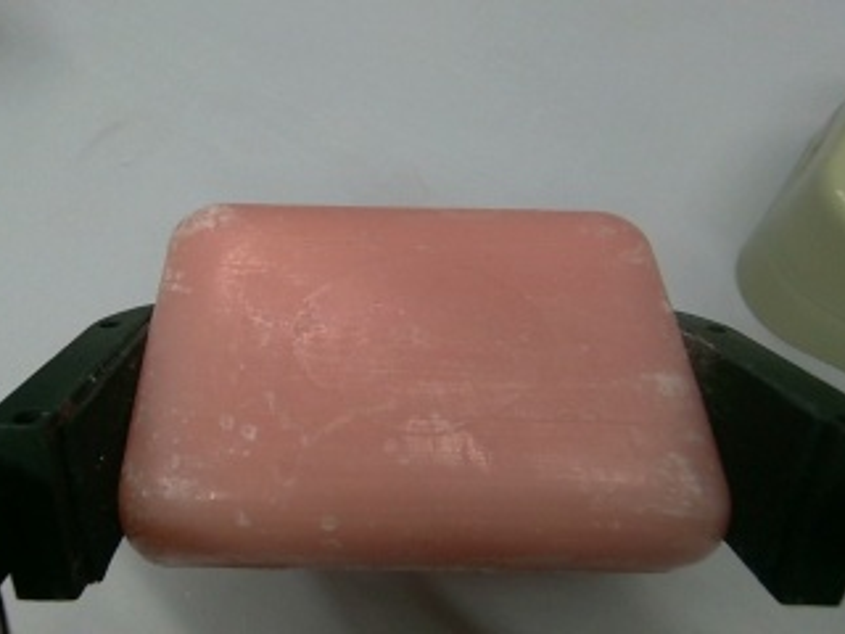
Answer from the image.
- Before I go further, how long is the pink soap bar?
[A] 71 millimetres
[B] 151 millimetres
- [A] 71 millimetres
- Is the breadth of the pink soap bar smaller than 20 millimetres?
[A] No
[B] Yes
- [A] No
